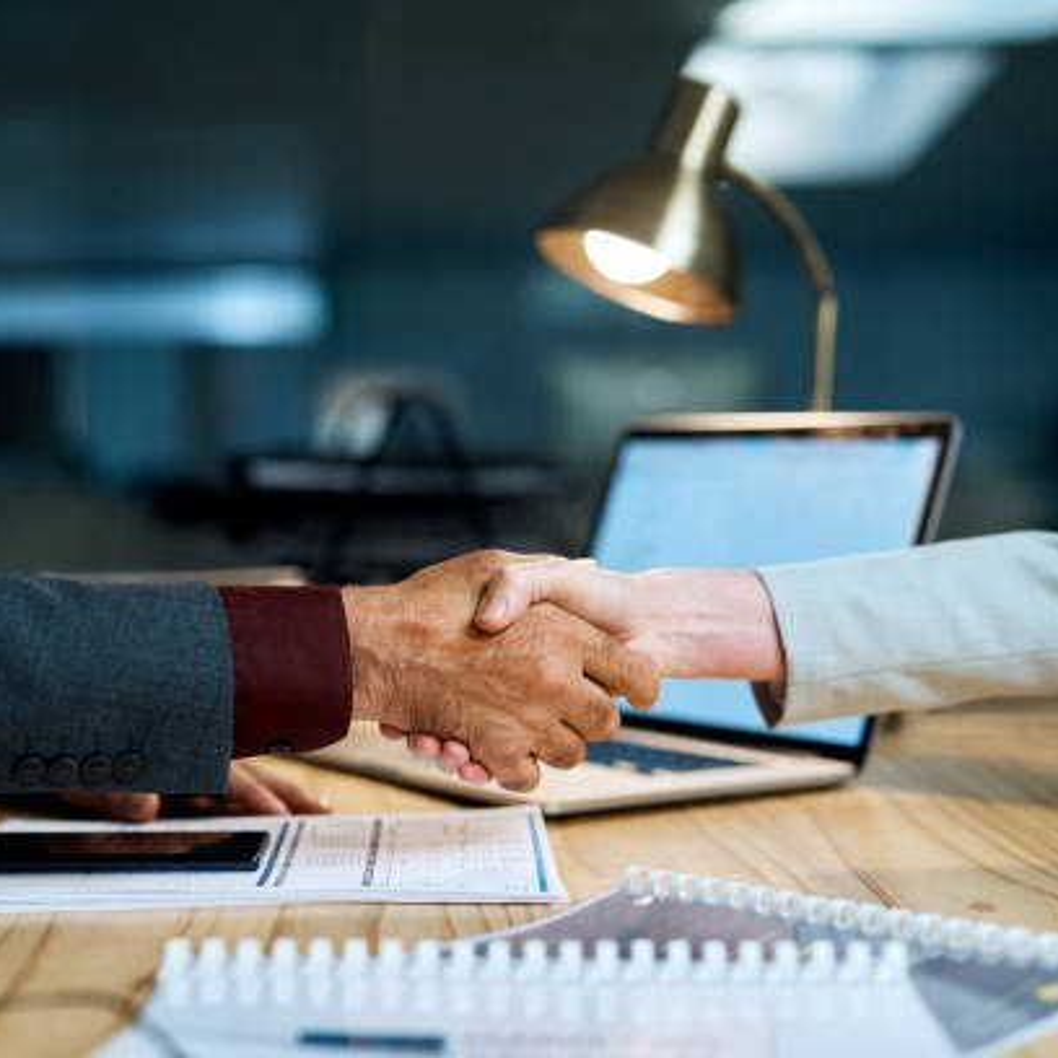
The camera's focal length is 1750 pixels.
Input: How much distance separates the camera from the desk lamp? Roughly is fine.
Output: 1146 mm
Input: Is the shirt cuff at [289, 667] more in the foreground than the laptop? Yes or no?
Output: Yes
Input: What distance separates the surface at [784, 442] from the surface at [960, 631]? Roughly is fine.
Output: 261 mm
